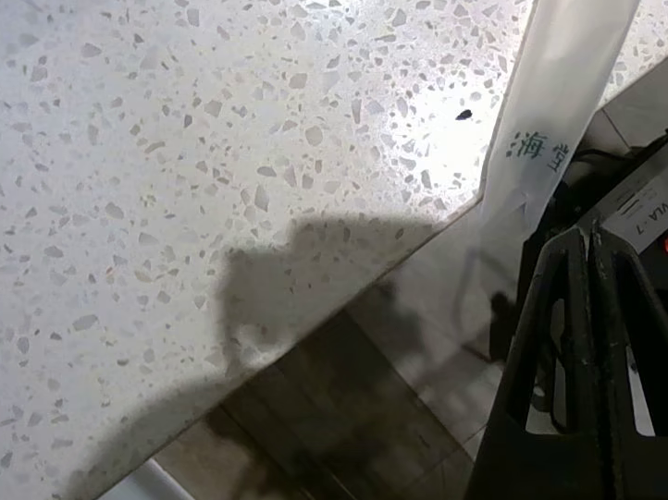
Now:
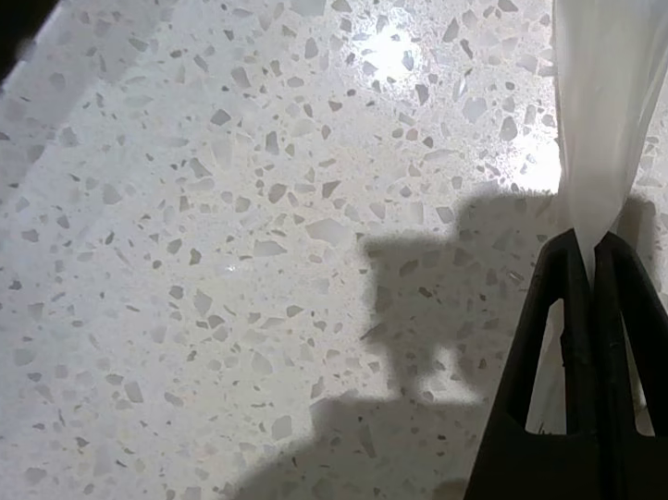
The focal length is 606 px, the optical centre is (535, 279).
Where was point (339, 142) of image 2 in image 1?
out of view
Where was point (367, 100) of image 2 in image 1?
out of view
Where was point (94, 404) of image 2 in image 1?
[157, 20]
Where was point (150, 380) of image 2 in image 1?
[208, 18]
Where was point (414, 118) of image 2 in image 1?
out of view
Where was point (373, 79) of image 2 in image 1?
out of view
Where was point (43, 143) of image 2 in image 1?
out of view
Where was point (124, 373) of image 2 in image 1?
[189, 6]
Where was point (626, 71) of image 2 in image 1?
out of view
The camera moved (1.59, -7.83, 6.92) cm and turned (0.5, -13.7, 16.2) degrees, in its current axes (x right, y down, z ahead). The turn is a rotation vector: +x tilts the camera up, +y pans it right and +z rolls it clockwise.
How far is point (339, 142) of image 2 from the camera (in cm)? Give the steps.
Match in image 1: out of view, so can't triangulate
Depth ≈ 13.6 cm
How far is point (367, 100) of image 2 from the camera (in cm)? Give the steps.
Match in image 1: out of view, so can't triangulate
Depth ≈ 13.5 cm
